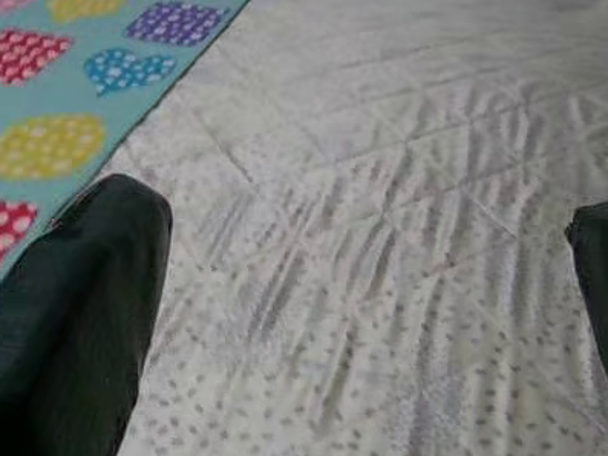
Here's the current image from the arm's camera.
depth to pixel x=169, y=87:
85 centimetres.
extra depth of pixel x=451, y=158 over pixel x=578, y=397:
23 centimetres.
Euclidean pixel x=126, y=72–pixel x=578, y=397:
69 centimetres.
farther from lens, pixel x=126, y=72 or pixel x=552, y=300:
Pixel x=126, y=72.
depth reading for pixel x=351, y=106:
81 centimetres.
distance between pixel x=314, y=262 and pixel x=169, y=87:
38 centimetres.
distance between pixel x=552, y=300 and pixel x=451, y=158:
22 centimetres.
